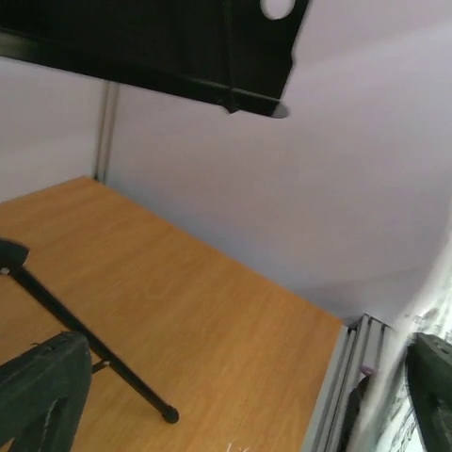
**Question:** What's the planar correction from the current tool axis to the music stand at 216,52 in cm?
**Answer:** left by 2.1 cm, then up by 6.8 cm

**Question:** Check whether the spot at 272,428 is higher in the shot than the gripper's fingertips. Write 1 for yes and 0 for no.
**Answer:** 0

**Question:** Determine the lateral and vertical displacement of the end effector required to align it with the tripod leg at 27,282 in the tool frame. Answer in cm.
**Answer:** left by 18.4 cm, then down by 10.4 cm

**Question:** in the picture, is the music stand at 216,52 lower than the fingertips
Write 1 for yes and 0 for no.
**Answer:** 0

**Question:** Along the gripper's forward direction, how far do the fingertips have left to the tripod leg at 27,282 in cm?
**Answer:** 17.8 cm

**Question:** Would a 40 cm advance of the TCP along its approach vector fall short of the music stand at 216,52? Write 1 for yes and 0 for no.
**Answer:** 0

